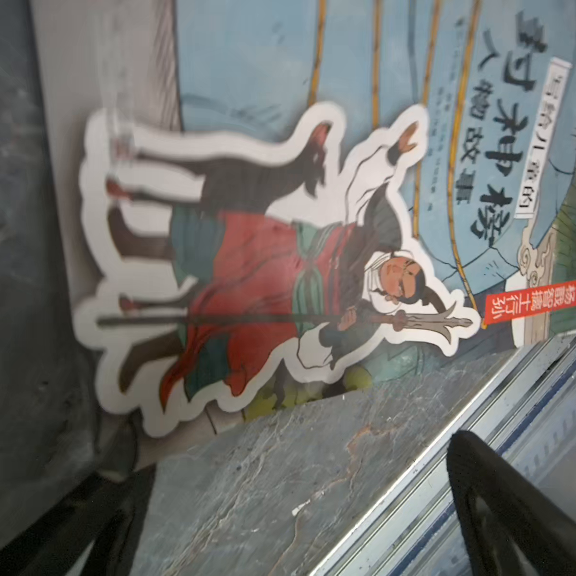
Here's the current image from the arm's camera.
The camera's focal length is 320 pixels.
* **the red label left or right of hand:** right
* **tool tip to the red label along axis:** 0.081 metres
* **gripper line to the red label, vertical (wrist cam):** 0.003 metres up
